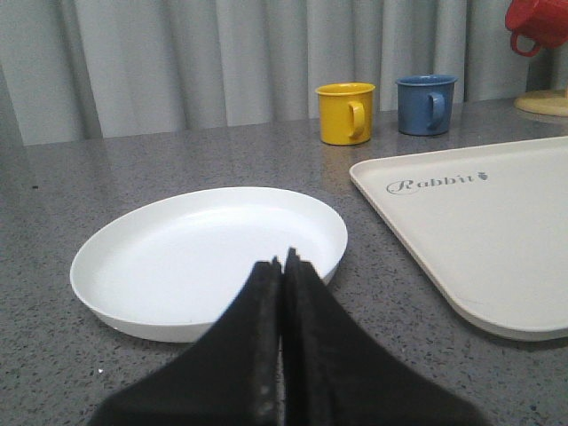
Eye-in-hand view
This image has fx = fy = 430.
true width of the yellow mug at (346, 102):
6.7 centimeters
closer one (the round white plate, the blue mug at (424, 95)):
the round white plate
